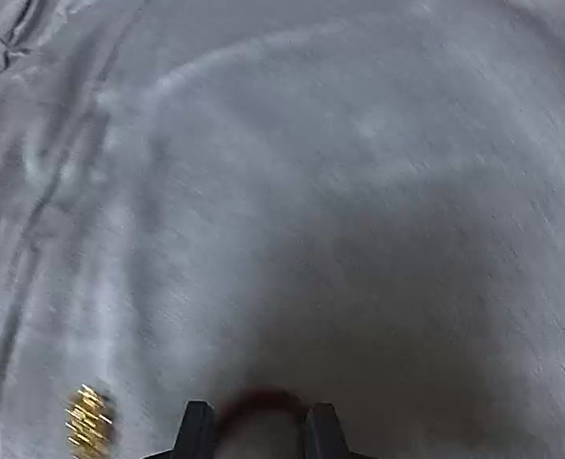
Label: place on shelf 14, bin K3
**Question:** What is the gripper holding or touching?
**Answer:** A dark red, curved object sits between the gripper's fingers, though it's not clear whether they are touching it.

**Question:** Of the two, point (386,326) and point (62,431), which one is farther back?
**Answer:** Point (62,431).

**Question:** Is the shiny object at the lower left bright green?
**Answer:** No, it is gold.

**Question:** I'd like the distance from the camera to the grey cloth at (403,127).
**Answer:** 20.3 cm.

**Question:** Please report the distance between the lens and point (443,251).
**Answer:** 16.9 cm.

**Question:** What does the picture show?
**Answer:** A grey, wrinkled fabric surface with a shiny gold object at the lower left and dark gripper fingers near a dark red curved object at the bottom edge.

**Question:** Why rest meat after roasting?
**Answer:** Resting helps the meat keep more of its juices when it is cut.

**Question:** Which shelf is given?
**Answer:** Shelf 14

